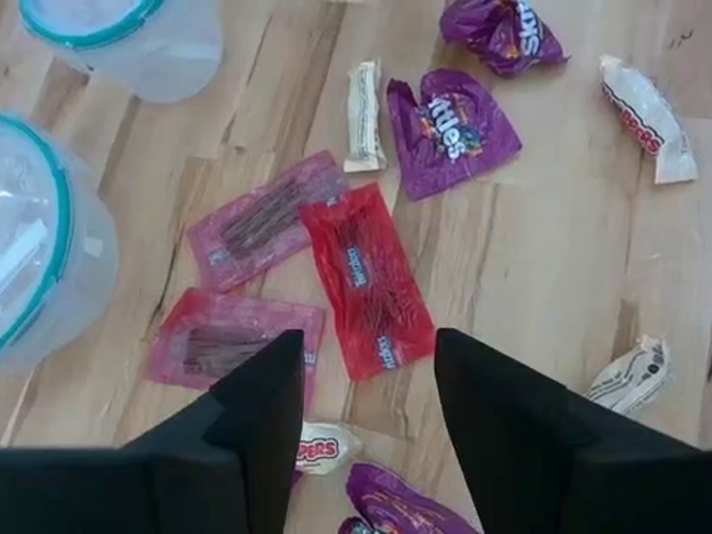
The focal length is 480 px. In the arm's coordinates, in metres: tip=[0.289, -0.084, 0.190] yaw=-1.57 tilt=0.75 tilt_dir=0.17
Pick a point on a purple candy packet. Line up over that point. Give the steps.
Purple candy packet: at (395, 509)
Spot straight below the gripper: (402, 423)
Offset right in the image ≈ -0.006 m
Offset up in the image ≈ -0.044 m
Image right, in the arm's axes = (cos(yaw), sin(yaw)) = (cos(-1.57), sin(-1.57)) = (0.001, -1.000)
Image up, in the arm's axes = (-sin(yaw), cos(yaw)) = (1.000, 0.001)
Move = offset right × image right + offset up × image up = -0.006 × (0.001, -1.000) + (-0.044) × (1.000, 0.001) = (-0.044, 0.006) m
New position = tip + move = (0.289, -0.084) + (-0.044, 0.006) = (0.245, -0.078) m
Distance to move = √((-0.044)² + 0.006²) = 0.044 m
Lined up before the move (within 0.02 m)? 0.044 ≥ 0.02, so no
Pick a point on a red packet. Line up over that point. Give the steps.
Red packet: at (381, 316)
Spot straight below the gripper: (402, 423)
Offset right in the image ≈ -0.008 m
Offset up in the image ≈ 0.061 m
Image right, in the arm's axes = (cos(yaw), sin(yaw)) = (cos(-1.57), sin(-1.57)) = (0.001, -1.000)
Image up, in the arm's axes = (-sin(yaw), cos(yaw)) = (1.000, 0.001)
Move = offset right × image right + offset up × image up = -0.008 × (0.001, -1.000) + 0.061 × (1.000, 0.001) = (0.061, 0.008) m
New position = tip + move = (0.289, -0.084) + (0.061, 0.008) = (0.350, -0.076) m
Distance to move = √(0.061² + 0.008²) = 0.062 m
Lined up before the move (within 0.02 m)? 0.062 ≥ 0.02, so no
